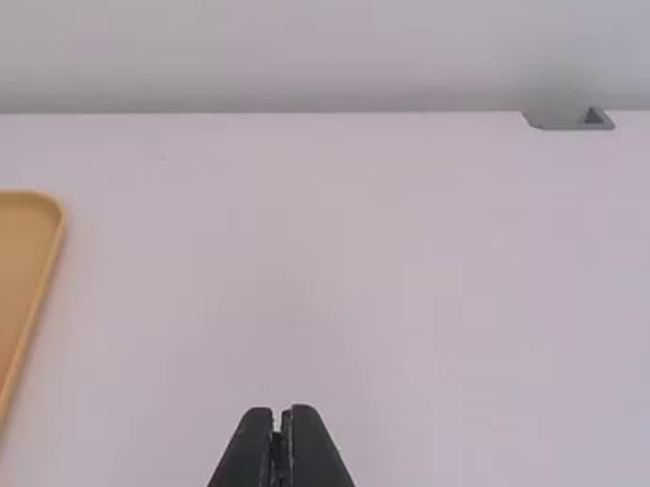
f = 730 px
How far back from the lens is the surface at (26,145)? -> 0.498 metres
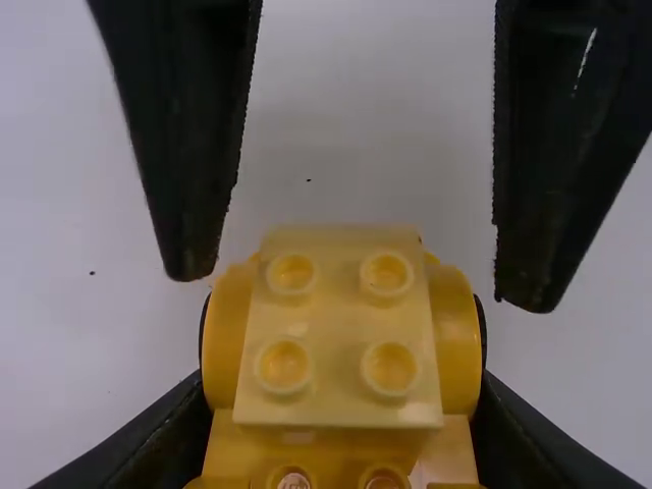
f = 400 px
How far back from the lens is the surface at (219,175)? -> 0.065 metres
